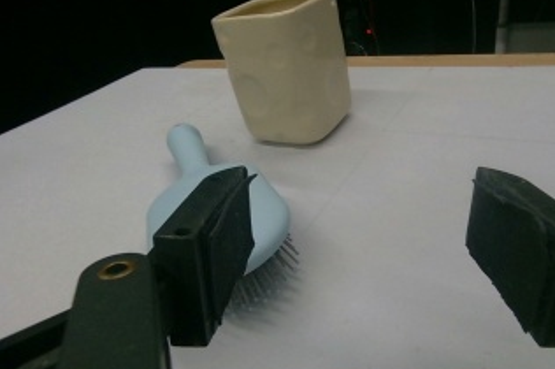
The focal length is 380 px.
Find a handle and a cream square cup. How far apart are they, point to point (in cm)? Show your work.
Handle: at (187, 144), depth ≈ 29.9 cm
Cream square cup: at (280, 39), depth ≈ 26.5 cm
Gap in the image plane ≈ 10.4 cm
Depth gap = 29.9 - 26.5 = 3.4 cm
Straight-line distance = √(gap in the image plane² + depth gap²) = √(10.4² + 3.4²) = 10.9 cm
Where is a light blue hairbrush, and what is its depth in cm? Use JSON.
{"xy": [269, 208], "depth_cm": 18.6}
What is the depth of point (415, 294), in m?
0.181
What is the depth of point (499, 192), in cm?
8.8
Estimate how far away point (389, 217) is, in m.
0.229
